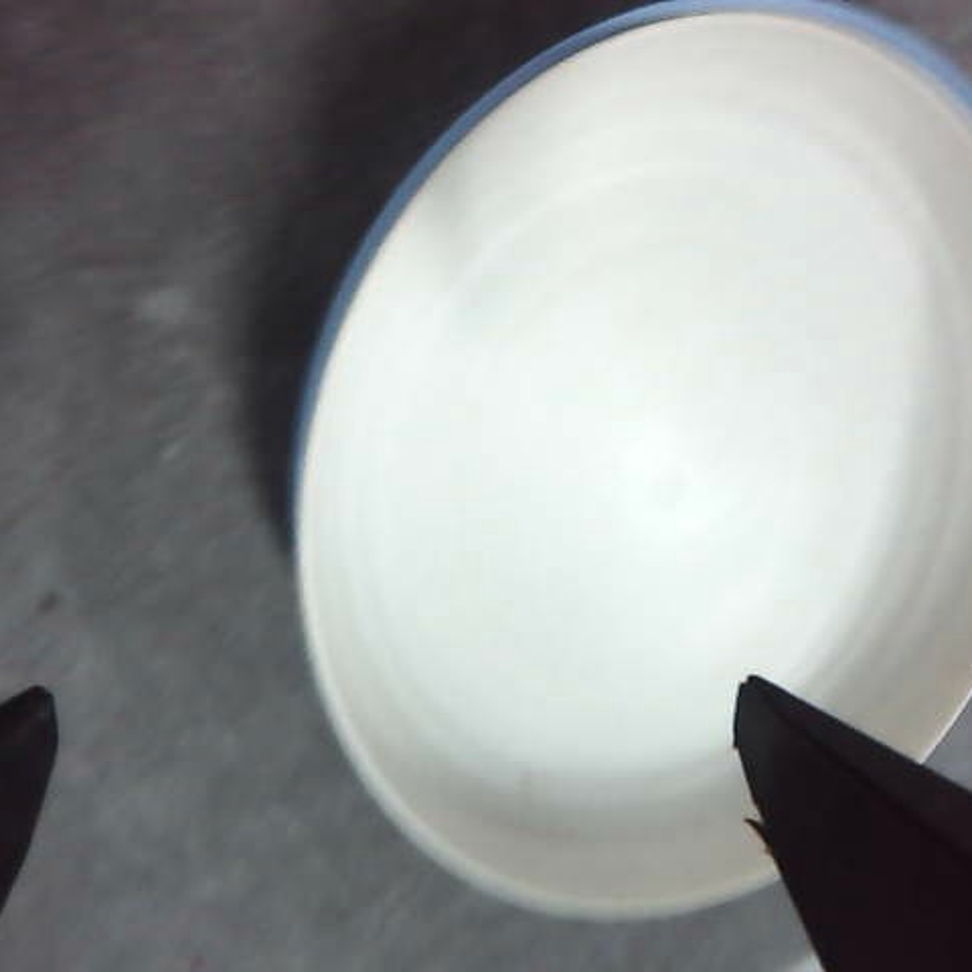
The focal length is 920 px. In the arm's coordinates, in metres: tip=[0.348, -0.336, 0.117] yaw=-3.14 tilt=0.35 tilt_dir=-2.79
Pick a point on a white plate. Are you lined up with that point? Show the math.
White plate: pixel (649, 466)
Where the gripper would land: (294, 554)
Offset right in the picture ≈ 0.092 m
Offset up in the picture ≈ 0.009 m
Picture right, in the arm's axes = (cos(yaw), sin(yaw)) = (cos(-3.14), sin(-3.14)) = (-1.000, -0.002)
Picture up, in the arm's axes = (-sin(yaw), cos(yaw)) = (0.002, -1.000)
Move = offset right × picture right + offset up × picture up = 0.092 × (-1.000, -0.002) + 0.009 × (0.002, -1.000) = (-0.092, -0.009) m
Target = tip + move = (0.348, -0.336) + (-0.092, -0.009) = (0.256, -0.345) m
Length of the move = √((-0.092)² + (-0.009)²) = 0.092 m
Lined up (within 0.02 m)? 0.092 ≥ 0.02, so no
